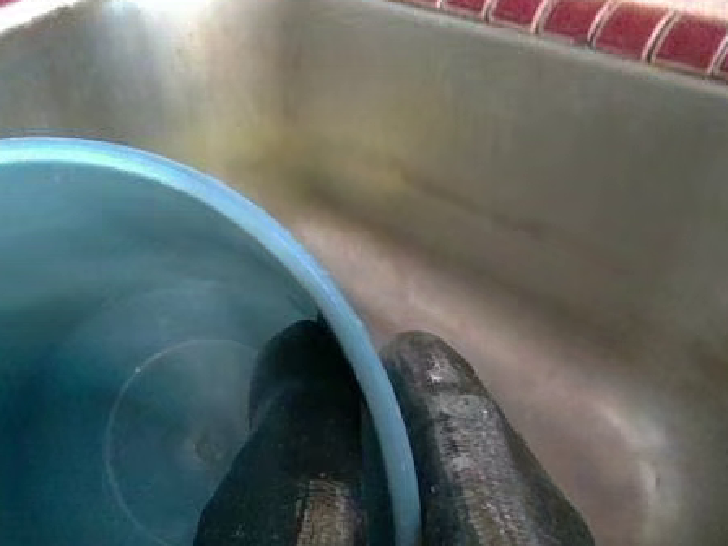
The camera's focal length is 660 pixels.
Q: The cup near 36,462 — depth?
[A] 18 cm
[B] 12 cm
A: B
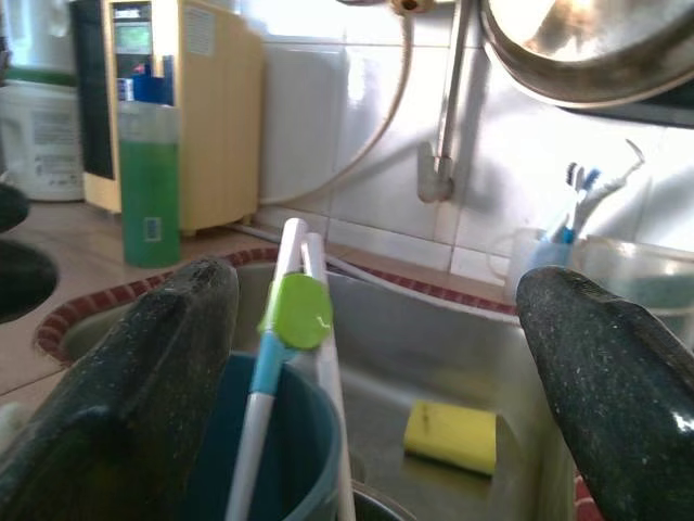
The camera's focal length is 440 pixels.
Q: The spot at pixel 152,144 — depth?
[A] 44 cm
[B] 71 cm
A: A
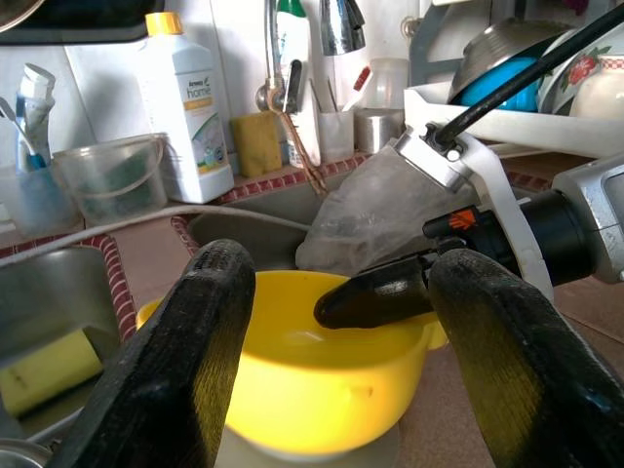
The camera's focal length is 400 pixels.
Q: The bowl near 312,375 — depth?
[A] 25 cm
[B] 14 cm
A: B
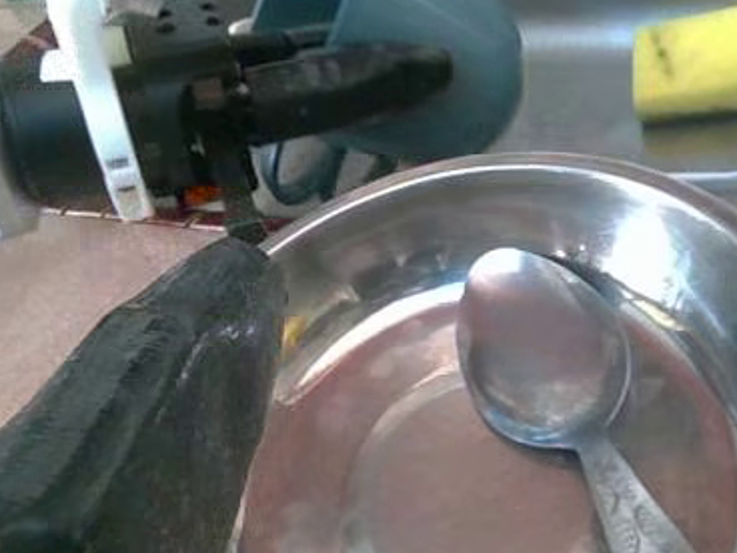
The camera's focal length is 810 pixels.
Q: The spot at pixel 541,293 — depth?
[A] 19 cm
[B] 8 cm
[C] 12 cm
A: A
